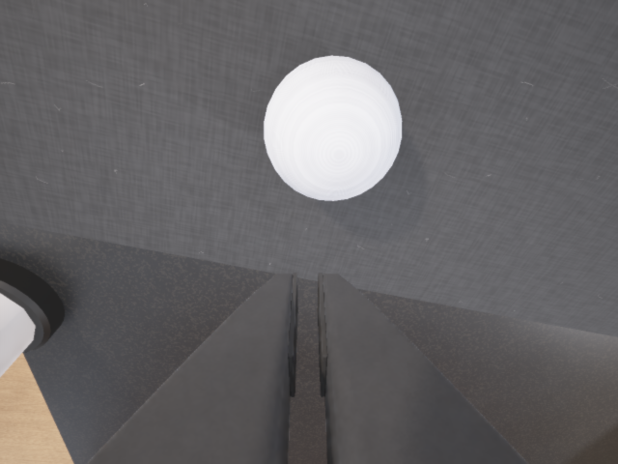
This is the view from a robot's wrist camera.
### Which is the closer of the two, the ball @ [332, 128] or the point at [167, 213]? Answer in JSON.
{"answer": "ball @ [332, 128]"}

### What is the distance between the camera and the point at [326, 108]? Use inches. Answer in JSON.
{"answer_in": 4.7}

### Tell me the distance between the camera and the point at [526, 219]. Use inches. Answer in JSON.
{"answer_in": 8.7}

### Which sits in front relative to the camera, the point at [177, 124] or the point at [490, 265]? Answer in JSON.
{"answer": "point at [177, 124]"}

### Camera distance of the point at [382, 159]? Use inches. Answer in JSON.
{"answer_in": 5.2}

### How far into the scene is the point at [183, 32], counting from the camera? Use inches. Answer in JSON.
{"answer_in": 6.2}

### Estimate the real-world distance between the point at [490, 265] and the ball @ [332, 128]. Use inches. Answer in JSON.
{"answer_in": 7.6}

